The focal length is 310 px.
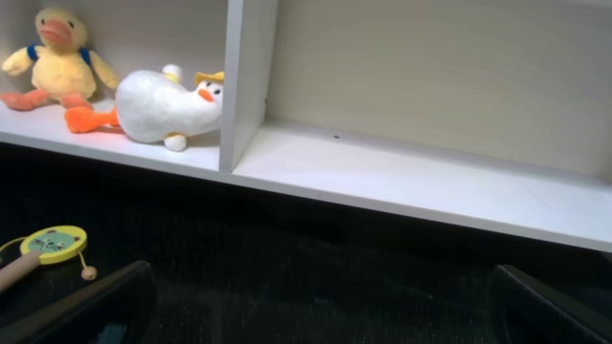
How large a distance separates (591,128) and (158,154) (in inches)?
24.13

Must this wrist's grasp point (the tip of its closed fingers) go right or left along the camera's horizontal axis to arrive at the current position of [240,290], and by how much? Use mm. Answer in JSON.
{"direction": "left", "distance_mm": 61}

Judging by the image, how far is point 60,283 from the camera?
10.65 inches

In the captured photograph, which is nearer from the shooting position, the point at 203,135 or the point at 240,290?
the point at 240,290

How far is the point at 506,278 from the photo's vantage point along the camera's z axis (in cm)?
8.7

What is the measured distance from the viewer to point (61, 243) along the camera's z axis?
0.968 feet

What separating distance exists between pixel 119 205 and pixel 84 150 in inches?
3.53

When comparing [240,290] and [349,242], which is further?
[349,242]

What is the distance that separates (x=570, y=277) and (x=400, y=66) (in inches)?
13.83

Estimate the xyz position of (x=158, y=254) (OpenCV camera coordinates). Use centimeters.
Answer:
(-15.0, 8.2, 32.0)

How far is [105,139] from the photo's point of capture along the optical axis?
33.1 cm

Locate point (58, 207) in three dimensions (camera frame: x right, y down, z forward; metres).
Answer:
(-0.283, 0.038, 0.357)

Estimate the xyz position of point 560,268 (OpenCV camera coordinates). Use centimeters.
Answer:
(33.4, 12.1, 40.4)

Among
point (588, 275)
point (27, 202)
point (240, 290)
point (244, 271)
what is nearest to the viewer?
point (240, 290)

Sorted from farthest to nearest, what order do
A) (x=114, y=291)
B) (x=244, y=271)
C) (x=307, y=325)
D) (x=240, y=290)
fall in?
(x=244, y=271) → (x=240, y=290) → (x=307, y=325) → (x=114, y=291)

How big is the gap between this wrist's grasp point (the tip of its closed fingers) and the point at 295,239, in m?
0.280

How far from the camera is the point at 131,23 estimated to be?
41.1 centimetres

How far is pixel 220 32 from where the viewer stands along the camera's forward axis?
41.5 centimetres

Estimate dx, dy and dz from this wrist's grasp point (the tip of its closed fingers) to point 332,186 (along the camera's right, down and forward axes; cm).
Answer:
(2.8, -1.8, 22.4)

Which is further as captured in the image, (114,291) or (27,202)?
(27,202)

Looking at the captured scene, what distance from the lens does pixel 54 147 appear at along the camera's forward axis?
31.4 centimetres

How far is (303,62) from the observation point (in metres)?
0.450

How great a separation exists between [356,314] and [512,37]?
42.1 centimetres

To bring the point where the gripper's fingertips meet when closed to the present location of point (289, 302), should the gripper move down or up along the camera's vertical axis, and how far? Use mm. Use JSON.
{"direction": "down", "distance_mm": 90}

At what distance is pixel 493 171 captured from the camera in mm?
450

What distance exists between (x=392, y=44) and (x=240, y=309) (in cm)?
38.5

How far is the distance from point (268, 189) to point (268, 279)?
9.1 cm
